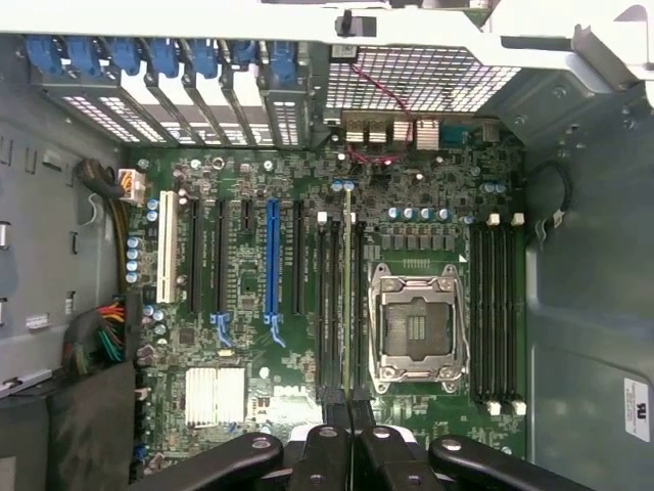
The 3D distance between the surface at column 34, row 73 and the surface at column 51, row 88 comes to 1 cm.
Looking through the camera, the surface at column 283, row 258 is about 32 cm away.
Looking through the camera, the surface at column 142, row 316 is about 31 cm away.
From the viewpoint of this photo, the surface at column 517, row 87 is 25 cm away.
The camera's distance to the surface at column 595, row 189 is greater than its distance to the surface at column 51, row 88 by 3 cm.
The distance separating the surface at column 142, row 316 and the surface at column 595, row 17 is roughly 34 cm.
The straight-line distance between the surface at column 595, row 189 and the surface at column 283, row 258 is 22 cm.
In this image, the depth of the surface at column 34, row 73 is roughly 21 cm.
